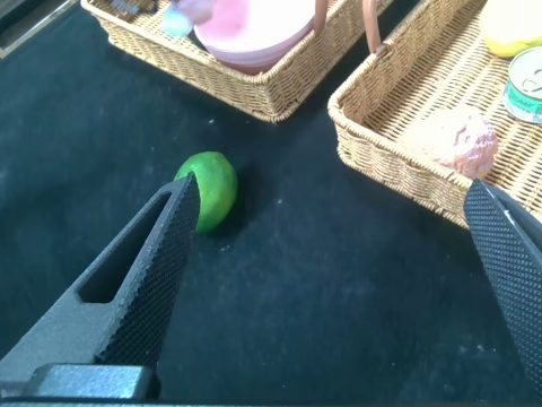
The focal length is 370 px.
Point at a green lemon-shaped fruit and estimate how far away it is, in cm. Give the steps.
Location: (212, 170)
Edge pixels: (196, 154), (223, 220)
Apparent size = √((223 − 196)² + (220 − 154)²) = 71 px
Real size ≈ 6.9 cm
Depth = focal length × real size ÷ apparent size = 370 × 6.9 ÷ 71 = 36.0 cm
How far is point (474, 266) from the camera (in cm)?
30.3
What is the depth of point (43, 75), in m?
0.604
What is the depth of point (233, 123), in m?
0.452
